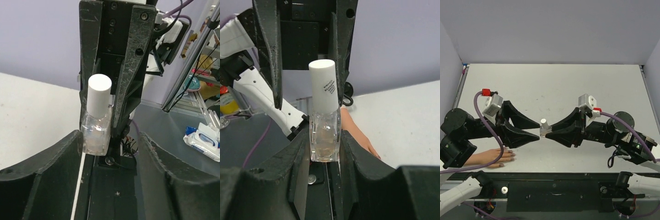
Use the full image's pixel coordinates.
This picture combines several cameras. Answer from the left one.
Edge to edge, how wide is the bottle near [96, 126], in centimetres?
I'd say 2.0 cm.
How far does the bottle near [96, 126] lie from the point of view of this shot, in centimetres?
Roughly 15.2 cm from the viewpoint.
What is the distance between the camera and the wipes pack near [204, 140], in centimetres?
I'd estimate 77.8 cm.
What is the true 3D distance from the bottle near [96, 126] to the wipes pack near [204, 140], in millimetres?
Approximately 731 mm.
